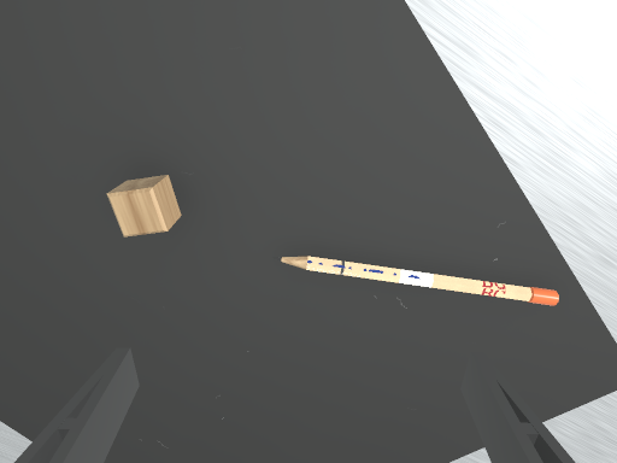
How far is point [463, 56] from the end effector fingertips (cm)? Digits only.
13.8
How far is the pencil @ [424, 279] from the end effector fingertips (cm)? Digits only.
10.7
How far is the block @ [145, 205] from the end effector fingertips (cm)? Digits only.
10.5
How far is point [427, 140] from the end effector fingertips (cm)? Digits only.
11.6
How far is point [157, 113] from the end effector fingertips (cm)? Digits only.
13.0
